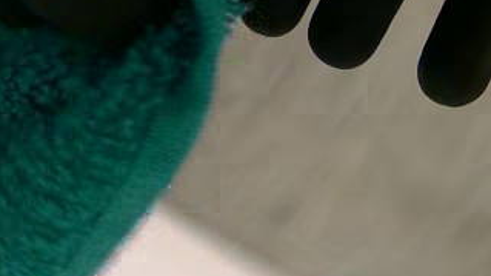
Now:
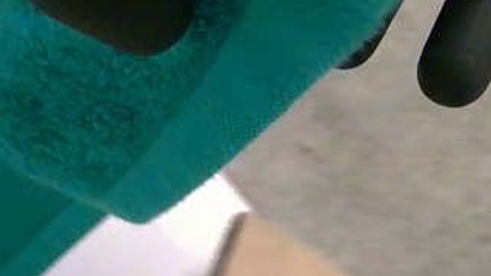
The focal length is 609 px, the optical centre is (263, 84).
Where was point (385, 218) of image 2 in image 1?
out of view
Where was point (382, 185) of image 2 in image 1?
out of view
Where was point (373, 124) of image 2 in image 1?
out of view
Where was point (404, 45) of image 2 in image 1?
out of view
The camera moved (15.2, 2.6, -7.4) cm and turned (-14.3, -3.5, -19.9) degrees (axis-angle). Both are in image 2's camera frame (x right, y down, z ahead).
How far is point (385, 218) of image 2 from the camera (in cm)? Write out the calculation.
Match in image 1: out of view, so can't triangulate
Depth ≈ 72.9 cm
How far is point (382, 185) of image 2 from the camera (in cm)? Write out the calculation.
Match in image 1: out of view, so can't triangulate
Depth ≈ 72.2 cm
